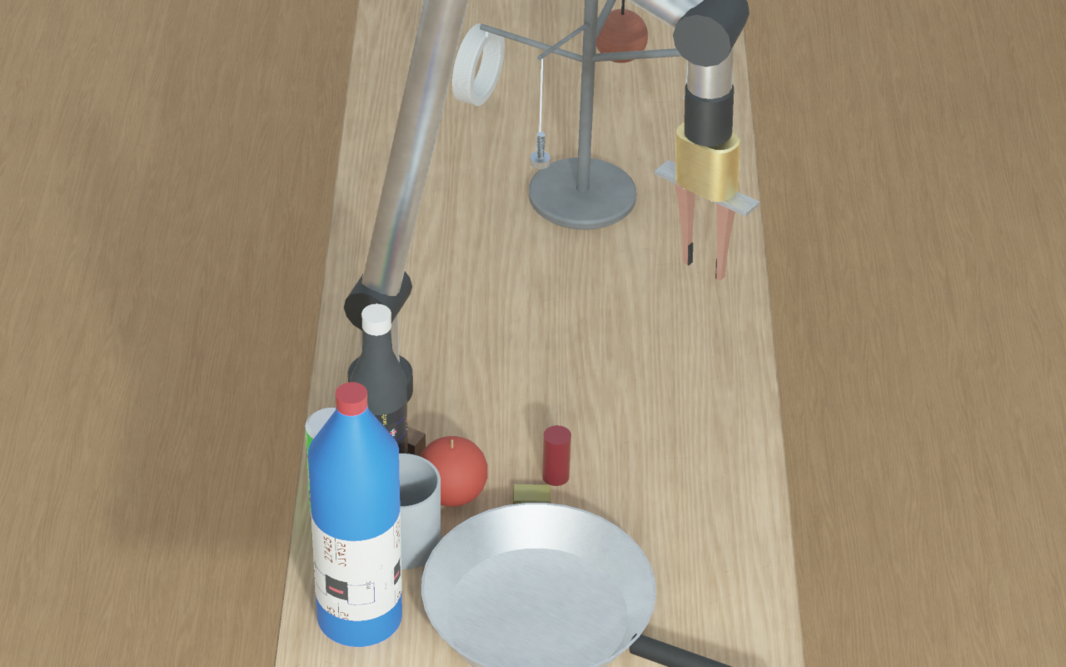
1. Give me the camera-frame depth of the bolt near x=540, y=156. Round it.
9 feet.
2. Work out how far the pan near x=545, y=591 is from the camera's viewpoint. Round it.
That's 8 feet.
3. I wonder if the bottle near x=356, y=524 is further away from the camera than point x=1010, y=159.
No
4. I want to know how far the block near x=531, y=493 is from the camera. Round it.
8 feet, roughly.
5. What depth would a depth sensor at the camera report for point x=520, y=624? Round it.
That's 8 feet.
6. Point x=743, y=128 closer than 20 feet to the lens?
Yes
